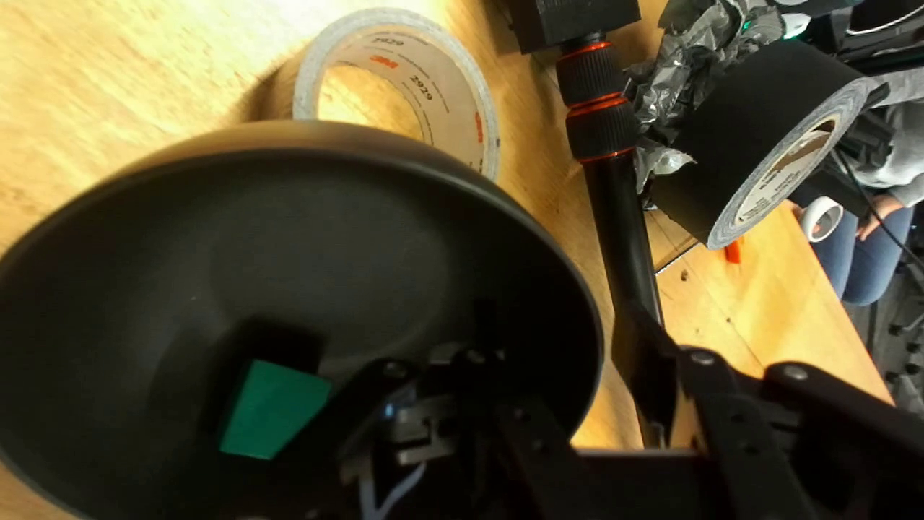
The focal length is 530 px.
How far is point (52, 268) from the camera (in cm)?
12.4
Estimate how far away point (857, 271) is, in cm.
142.3
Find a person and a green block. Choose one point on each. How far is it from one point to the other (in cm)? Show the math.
Person: pixel (865, 249), depth ≈ 139.8 cm
Green block: pixel (274, 411), depth ≈ 19.7 cm
Gap in the image plane ≈ 113.0 cm
Depth gap = 139.8 − 19.7 = 120.1 cm
Straight-line distance = √(gap in the image plane² + depth gap²) = √(113.0² + 120.1²) = 164.9 cm
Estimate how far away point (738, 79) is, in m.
0.294
